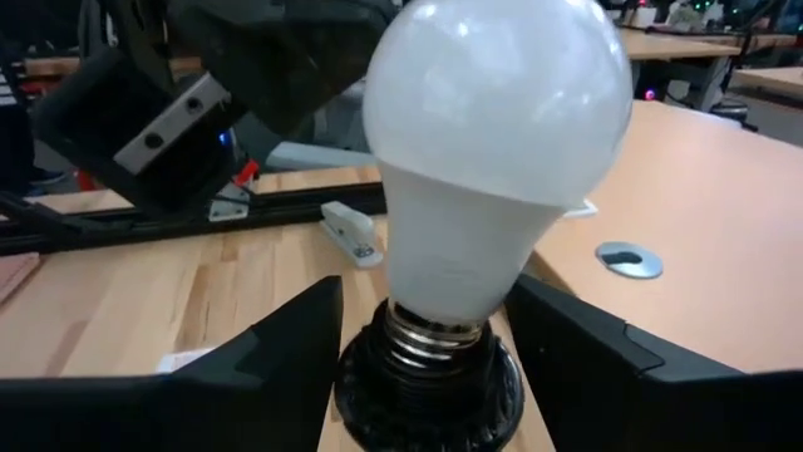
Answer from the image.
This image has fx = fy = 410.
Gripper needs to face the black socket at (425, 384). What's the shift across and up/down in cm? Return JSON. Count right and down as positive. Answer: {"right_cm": -0.4, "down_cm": 1.2}
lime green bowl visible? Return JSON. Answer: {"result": false}
